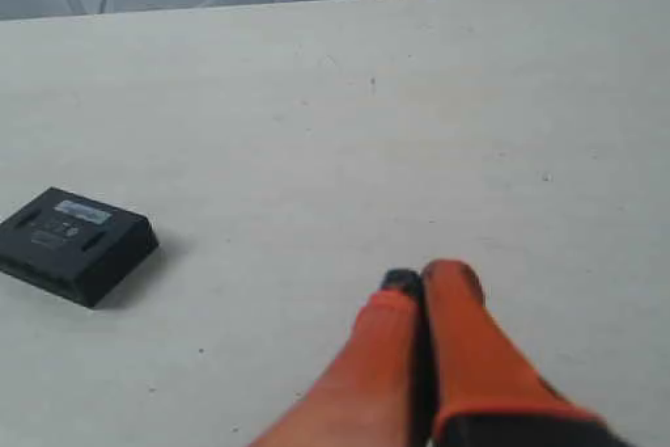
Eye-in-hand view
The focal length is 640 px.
Operator: How much more forward travel do the fingers need to be level with the network box @ (76,243)? Say it as you would aloud.
Robot: two hundred twenty-three millimetres
Operator: How far do I shift left or right to line up with the network box @ (76,243)? Say it as you would aloud.
Robot: left one hundred eighty-nine millimetres
